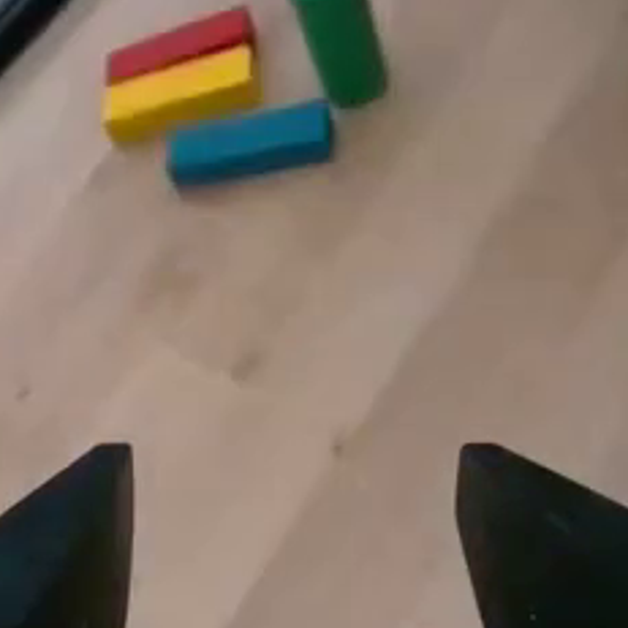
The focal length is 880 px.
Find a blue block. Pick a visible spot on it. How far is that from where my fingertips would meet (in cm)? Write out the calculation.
Where the fingertips would meet: pixel (287, 489), depth: about 11.0 cm
Blue block: pixel (267, 140), depth: about 37.6 cm
Forward = object depth - fingertip depth = 37.6 - 11.0 = 26.6 cm
Right of the fingertips: about 1.6 cm
Down from the fingertips: about -10.2 cm
Distance = sqrt(forward^2 + right^2 + down^2) = sqrt(26.6^2 + 1.6^2 + (-10.2)^2) = 28.5 cm
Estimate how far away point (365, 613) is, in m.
0.269
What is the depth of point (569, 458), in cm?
27.2
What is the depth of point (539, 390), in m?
0.287
